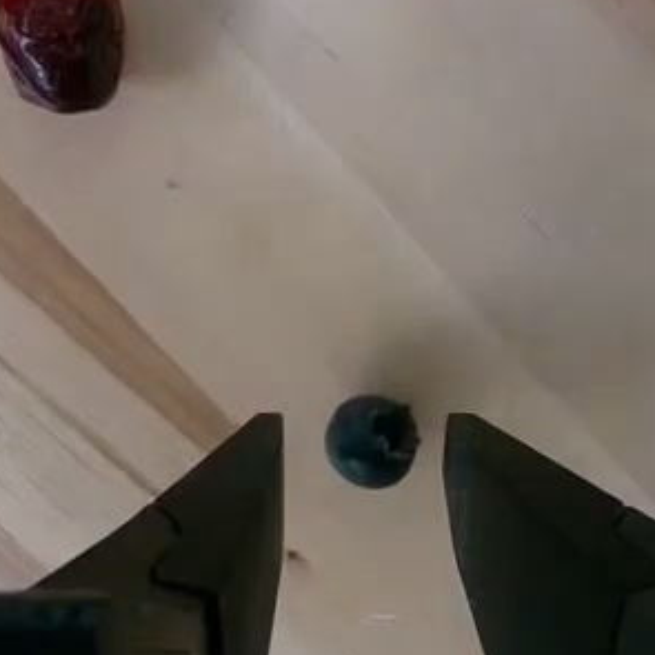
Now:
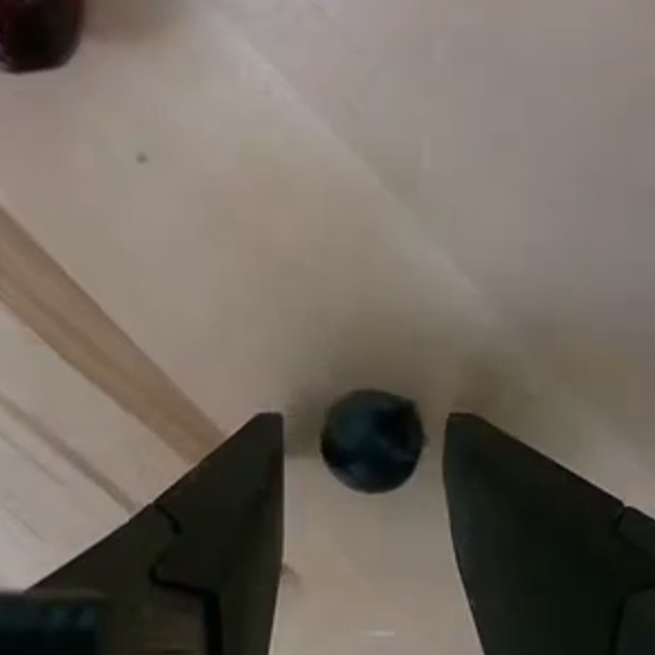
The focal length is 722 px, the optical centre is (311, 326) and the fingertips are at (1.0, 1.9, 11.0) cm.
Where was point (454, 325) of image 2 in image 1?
[447, 331]
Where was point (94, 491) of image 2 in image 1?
[122, 479]
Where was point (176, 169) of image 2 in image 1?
[203, 195]
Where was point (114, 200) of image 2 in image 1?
[147, 222]
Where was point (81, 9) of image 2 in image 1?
[122, 58]
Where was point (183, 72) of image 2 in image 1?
[212, 109]
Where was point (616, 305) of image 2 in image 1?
[595, 315]
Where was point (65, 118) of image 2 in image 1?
[105, 150]
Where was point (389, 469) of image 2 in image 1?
[386, 467]
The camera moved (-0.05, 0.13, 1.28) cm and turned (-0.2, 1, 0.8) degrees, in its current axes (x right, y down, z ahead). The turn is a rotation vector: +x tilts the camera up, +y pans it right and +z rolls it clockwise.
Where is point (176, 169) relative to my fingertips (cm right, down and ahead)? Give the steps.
In image 1: (203, 195)
Lens distortion: small
With the camera's turn undone = (203, 195) rotated by (0.2, -1, -0.8) degrees = (188, 194)
Parallax in y = 194 − 169 = 25 px
Pixels from centre = 194 − 326 = -132 px
Depth = (focal length × move down − pixels from centre × move ahead) / parallax = (722 × 0.13 − (-132) × 1.28) / 25 = (93.86 − (-168.96)) / 25 = 262.82 / 25 = 10.5 cm
Right of the camera = (x − centre x) × depth / focal length = (176 − 311) × 10.5 / 722 = -2.0 cm
Down from the camera = (y − centre y) × depth / focal length = (169 − 326) × 10.5 / 722 = -2.3 cm
From the fingertips = (right, down, depth) − fingertips = (-2.0, -2.3, 10.5) − (1.0, 1.9, 11.0) = (-3.0, -4.2, -0.5) cm
Would the fingertips close on that exact spot? no
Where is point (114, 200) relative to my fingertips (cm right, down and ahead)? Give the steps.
In image 1: (147, 222)
Lens distortion: small
With the camera's turn undone = (147, 222) rotated by (0.2, -1, -0.8) degrees = (132, 221)
Parallax in y = 221 − 200 = 21 px
Pixels from centre = 221 − 326 = -105 px
Depth = (focal length × move down − pixels from centre × move ahead) / parallax = (722 × 0.13 − (-105) × 1.28) / 21 = (93.86 − (-134.4)) / 21 = 228.26 / 21 = 10.9 cm
Right of the camera = (x − centre x) × depth / focal length = (114 − 311) × 10.9 / 722 = -3.0 cm
Down from the camera = (y − centre y) × depth / focal length = (200 − 326) × 10.9 / 722 = -1.9 cm
From the fingertips = (right, down, depth) − fingertips = (-3.0, -1.9, 10.9) − (1.0, 1.9, 11.0) = (-4.0, -3.8, -0.1) cm
Would the fingertips close on that exact spot? no
